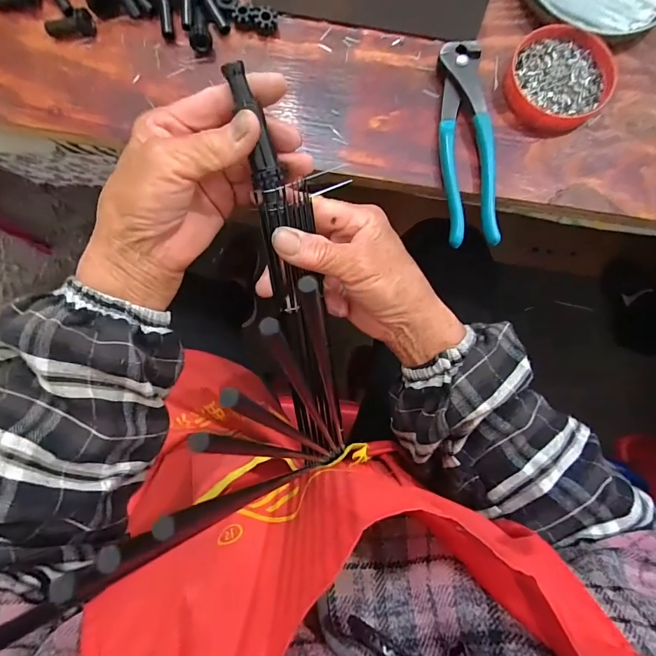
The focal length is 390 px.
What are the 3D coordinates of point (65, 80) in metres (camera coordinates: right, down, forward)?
(-0.218, -0.205, 0.326)

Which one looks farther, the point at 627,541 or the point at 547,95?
the point at 547,95

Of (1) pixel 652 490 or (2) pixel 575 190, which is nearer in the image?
(2) pixel 575 190

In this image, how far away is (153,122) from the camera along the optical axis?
232 mm

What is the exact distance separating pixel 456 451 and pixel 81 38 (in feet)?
1.47

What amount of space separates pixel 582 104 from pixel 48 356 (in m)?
0.42

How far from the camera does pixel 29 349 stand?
0.670ft

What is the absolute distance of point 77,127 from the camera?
12.86 inches

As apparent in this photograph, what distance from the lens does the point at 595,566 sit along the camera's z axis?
21.3 cm

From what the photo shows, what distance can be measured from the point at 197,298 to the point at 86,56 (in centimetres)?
35.9

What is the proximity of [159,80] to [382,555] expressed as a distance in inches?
14.95

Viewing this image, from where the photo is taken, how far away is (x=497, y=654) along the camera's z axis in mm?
135

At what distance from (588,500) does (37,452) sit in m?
0.33

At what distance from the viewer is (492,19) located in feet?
1.10

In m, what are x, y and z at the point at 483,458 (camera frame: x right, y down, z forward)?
(0.110, 0.093, 0.278)

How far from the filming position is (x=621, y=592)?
0.646 feet

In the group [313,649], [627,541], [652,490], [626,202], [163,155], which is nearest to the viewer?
[313,649]

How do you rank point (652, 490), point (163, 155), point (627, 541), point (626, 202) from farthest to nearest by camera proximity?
point (652, 490) > point (626, 202) > point (627, 541) > point (163, 155)

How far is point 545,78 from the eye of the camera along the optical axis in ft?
1.06

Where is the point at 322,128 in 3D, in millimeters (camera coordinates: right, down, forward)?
(-5, -163, 321)

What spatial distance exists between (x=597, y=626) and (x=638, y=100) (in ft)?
1.26

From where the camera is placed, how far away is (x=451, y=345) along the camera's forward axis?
0.900 feet
